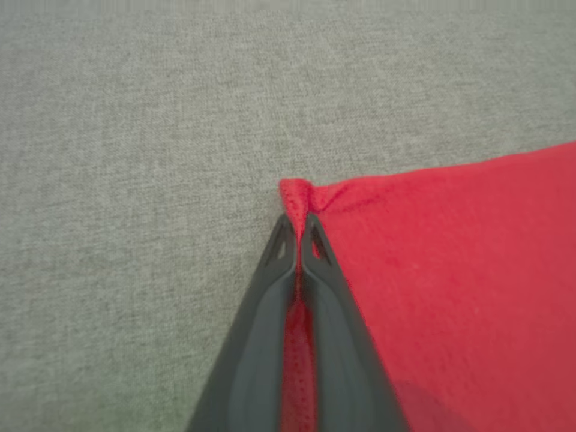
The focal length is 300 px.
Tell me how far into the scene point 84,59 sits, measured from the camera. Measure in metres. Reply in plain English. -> Point 84,59 appears at a camera distance of 0.131 metres.
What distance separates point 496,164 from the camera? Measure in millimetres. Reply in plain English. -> Relative to the camera, point 496,164 sits at a depth of 116 millimetres.
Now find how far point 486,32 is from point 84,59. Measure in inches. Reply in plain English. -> The Euclidean distance from point 84,59 to point 486,32 measures 8.0 inches.
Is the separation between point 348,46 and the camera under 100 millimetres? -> No
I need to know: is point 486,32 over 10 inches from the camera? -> No
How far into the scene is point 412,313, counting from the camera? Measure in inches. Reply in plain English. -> In camera coordinates, point 412,313 has a depth of 3.7 inches.
